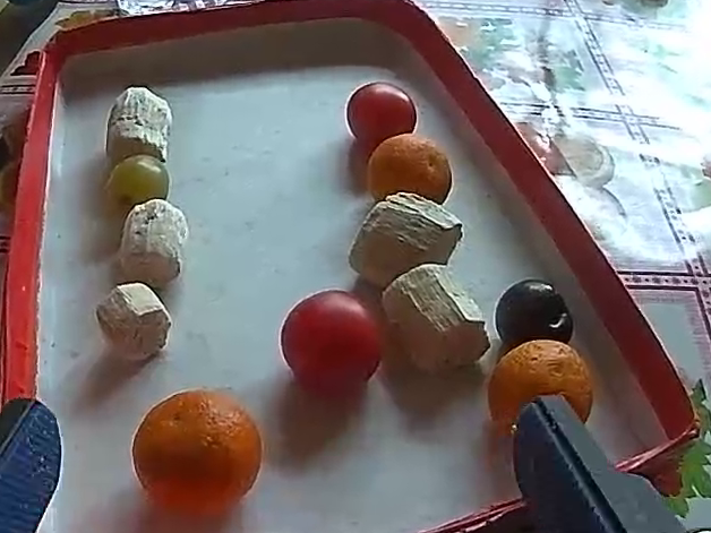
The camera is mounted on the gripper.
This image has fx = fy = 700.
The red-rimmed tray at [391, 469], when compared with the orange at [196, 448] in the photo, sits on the right.
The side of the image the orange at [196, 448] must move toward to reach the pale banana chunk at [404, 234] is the right.
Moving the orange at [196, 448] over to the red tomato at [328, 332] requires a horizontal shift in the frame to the right.
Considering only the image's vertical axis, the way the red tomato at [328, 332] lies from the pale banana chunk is down.
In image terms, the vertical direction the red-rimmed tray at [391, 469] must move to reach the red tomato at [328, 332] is up.
